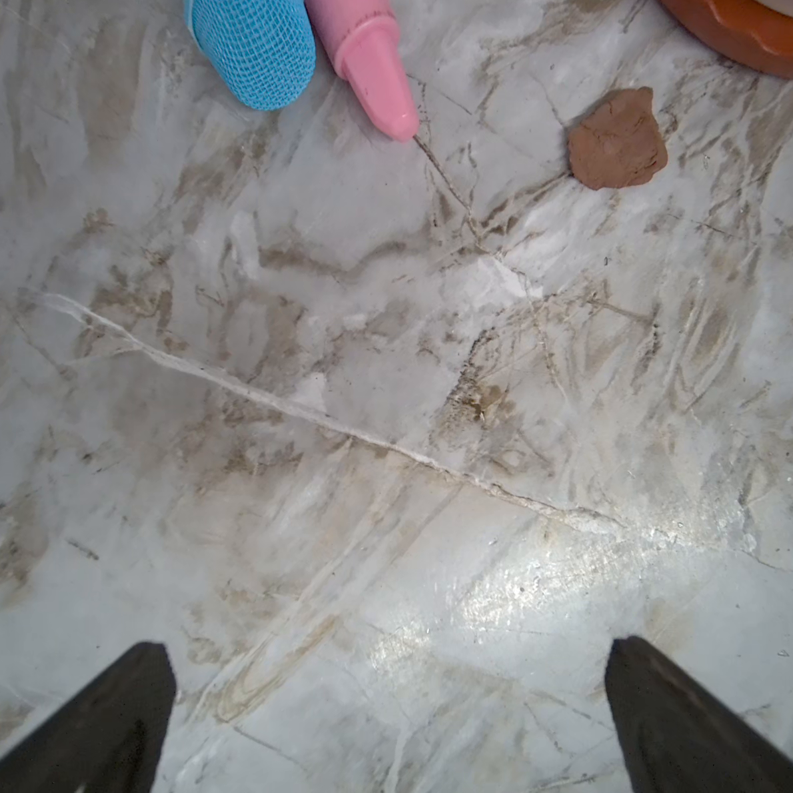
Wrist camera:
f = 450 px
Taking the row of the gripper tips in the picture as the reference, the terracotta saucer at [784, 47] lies above it.
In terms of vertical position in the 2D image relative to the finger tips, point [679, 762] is further down.
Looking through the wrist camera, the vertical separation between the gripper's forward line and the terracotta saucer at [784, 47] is 131mm up.
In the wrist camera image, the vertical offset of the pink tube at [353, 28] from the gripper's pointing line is 135mm up.
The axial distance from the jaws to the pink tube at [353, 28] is 166mm.
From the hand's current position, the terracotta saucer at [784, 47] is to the right.
